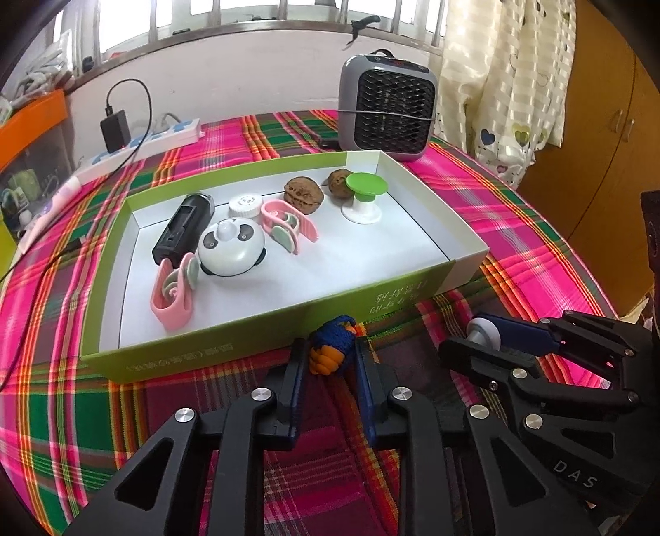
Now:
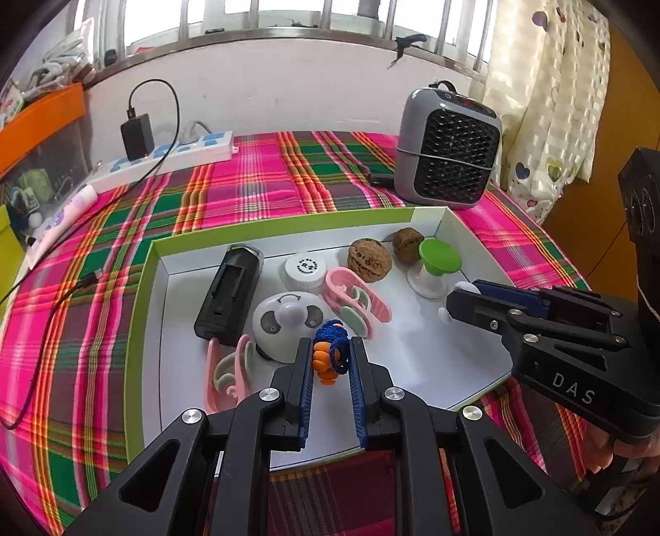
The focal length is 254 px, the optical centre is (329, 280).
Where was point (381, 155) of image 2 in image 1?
[335, 125]
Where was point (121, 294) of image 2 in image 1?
[100, 250]
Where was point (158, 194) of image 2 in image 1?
[134, 175]
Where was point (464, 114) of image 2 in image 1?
[394, 72]
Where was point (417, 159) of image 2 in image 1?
[354, 116]
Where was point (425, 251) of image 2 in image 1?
[352, 181]
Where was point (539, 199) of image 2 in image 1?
[509, 164]
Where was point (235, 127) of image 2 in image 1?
[202, 115]
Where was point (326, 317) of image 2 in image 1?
[257, 233]
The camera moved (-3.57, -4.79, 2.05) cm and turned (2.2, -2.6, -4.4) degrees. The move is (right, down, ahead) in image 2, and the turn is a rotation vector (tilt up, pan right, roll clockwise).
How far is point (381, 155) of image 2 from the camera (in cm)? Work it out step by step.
Same point in image 1: (335, 125)
Lens distortion: too large to triangulate
Depth by eye: about 36.5 cm
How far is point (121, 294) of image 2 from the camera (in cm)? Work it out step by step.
Same point in image 1: (100, 250)
Lens distortion: too large to triangulate
Depth by eye: about 15.2 cm
